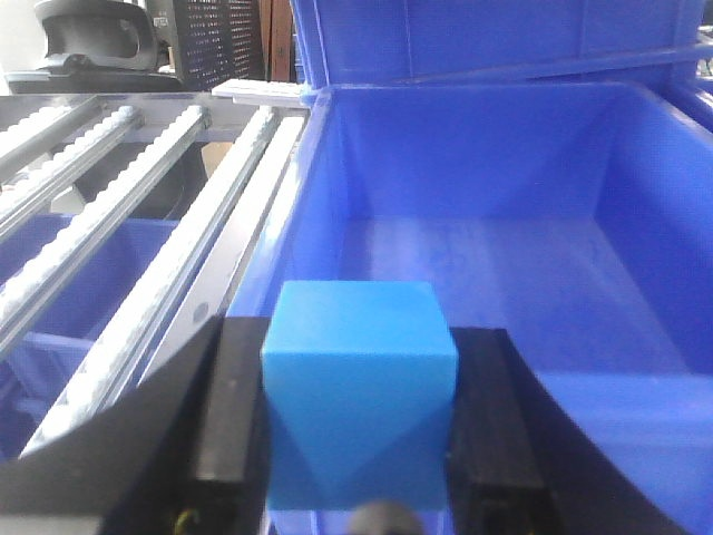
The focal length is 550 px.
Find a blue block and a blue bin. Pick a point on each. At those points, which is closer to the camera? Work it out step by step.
Blue block: pixel (360, 356), depth ≈ 9.1 cm
Blue bin: pixel (36, 372), depth ≈ 82.3 cm
Depths: 9.1 < 82.3
Closer to the camera: blue block
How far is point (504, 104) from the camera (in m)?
0.609
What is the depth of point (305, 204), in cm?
40.9
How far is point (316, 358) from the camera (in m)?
0.091
